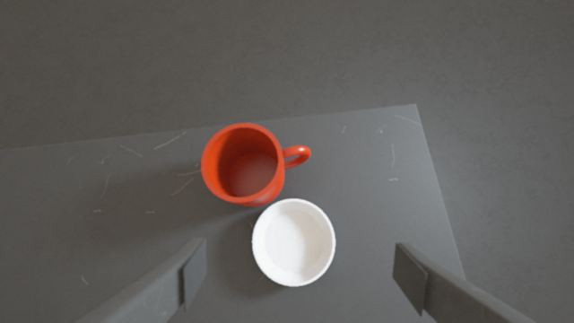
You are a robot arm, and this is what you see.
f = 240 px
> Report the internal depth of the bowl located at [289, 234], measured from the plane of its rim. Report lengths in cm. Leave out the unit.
2
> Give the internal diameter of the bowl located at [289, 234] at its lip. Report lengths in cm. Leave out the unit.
9
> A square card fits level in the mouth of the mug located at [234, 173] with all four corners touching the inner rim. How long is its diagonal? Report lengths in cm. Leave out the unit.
7
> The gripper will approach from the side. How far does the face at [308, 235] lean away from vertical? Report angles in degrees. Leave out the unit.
90
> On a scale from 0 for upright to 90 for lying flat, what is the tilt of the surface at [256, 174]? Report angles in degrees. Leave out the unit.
90
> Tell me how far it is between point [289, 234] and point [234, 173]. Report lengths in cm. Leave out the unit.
10
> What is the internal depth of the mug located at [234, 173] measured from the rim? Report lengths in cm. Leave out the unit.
7
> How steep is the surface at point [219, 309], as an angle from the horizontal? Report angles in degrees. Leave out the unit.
0
